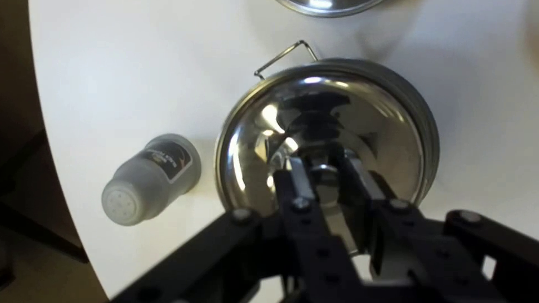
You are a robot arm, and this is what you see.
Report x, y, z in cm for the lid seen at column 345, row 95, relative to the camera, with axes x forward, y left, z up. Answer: 16.7, -3.9, 1.9
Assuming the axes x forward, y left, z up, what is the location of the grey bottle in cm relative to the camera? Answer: 24.6, 5.5, -2.0
